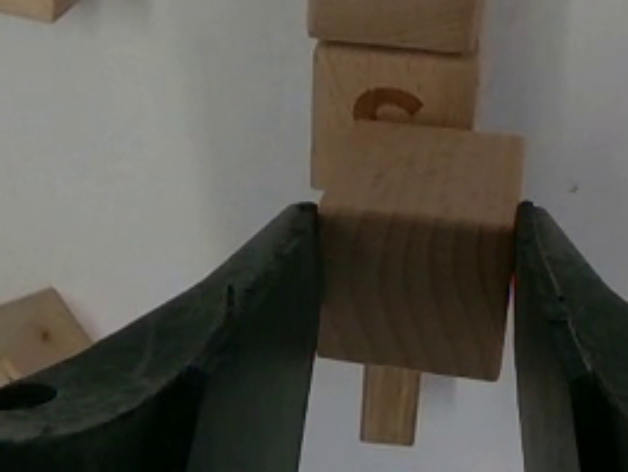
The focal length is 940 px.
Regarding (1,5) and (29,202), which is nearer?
(1,5)

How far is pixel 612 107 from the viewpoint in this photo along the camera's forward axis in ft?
0.733

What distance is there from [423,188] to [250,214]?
118mm

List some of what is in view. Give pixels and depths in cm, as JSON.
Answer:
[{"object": "held block", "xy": [418, 254], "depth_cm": 14.4}]

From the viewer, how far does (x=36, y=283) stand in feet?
0.933

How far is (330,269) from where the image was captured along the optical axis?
14.8 centimetres

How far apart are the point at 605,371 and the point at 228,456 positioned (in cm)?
3.7

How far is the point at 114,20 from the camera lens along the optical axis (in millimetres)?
233

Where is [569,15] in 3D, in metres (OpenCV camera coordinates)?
(0.060, -0.052, 0.212)

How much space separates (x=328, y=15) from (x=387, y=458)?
0.589 ft

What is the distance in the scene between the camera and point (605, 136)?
228 mm

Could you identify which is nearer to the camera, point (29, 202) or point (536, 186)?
point (536, 186)

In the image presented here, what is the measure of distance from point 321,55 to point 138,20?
82 mm

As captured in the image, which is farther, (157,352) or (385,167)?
(385,167)

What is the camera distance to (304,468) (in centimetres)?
31.0

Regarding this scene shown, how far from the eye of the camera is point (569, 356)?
0.086 meters

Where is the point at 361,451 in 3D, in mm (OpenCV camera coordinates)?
(16, 66, 302)

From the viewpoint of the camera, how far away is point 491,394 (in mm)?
282
